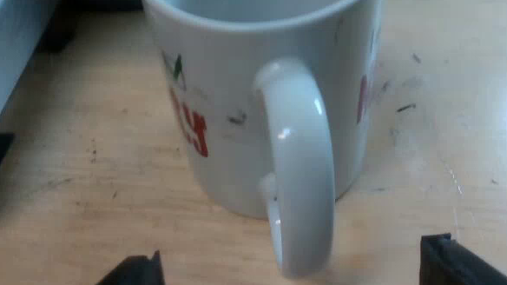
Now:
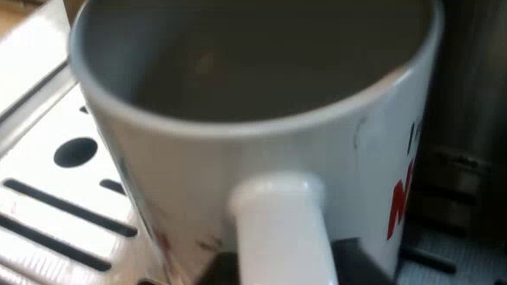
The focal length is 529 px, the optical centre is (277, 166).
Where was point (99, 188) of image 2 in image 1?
out of view
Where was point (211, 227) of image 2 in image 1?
moved
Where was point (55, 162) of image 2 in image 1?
out of view
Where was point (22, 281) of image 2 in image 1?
out of view
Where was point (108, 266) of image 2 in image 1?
out of view
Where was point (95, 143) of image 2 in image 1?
out of view
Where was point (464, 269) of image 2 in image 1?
out of view
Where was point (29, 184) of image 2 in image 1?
out of view
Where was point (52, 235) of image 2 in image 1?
out of view
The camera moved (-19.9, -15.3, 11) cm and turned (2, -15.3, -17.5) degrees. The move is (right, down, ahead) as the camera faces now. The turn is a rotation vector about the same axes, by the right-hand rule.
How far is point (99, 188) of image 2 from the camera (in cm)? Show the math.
Match in image 1: out of view, so can't triangulate
Depth ≈ 21.8 cm
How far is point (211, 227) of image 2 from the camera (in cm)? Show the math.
Match in image 1: it moved, so can't triangulate
Depth ≈ 11.3 cm
